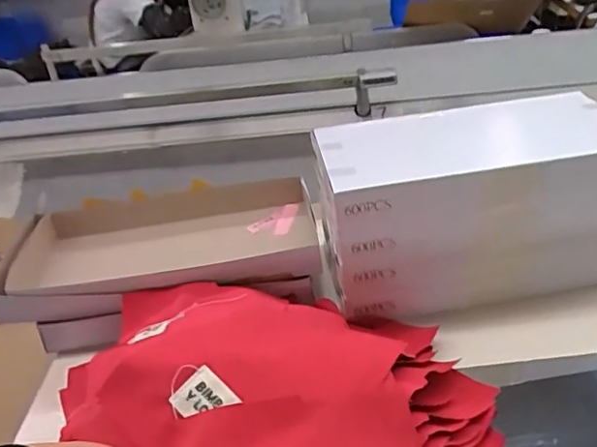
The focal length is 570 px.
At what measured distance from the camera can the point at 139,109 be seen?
3.652ft

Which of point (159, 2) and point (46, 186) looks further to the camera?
point (159, 2)

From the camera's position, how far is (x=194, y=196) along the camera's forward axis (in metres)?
0.734

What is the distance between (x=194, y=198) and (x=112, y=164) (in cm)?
43.8

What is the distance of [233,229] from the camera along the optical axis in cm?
70.2

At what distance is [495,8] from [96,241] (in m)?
1.609

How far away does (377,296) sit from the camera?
56.6 centimetres

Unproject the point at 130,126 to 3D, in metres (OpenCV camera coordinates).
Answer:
(-0.326, -0.189, 1.137)

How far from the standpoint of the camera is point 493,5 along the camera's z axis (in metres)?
1.825

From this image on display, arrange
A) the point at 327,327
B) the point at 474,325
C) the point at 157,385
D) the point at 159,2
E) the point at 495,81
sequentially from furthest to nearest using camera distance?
the point at 159,2 → the point at 495,81 → the point at 474,325 → the point at 327,327 → the point at 157,385

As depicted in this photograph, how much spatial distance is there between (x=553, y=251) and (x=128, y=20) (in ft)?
5.734

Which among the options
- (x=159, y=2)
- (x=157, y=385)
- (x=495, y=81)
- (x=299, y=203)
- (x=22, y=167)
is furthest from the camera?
(x=159, y=2)

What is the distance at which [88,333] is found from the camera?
59.0cm

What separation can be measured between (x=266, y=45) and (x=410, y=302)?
3.672 ft

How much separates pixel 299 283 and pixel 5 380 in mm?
748

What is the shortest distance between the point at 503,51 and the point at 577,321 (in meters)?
0.885

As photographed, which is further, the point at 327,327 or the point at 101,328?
the point at 101,328

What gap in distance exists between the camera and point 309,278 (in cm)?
59.7

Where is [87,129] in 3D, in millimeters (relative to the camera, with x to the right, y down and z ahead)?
(-406, -183, 1135)

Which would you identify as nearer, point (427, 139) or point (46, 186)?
point (427, 139)

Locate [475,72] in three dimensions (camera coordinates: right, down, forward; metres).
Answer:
(0.384, -0.329, 1.228)

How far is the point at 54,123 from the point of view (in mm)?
1122

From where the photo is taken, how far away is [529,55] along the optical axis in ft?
4.137
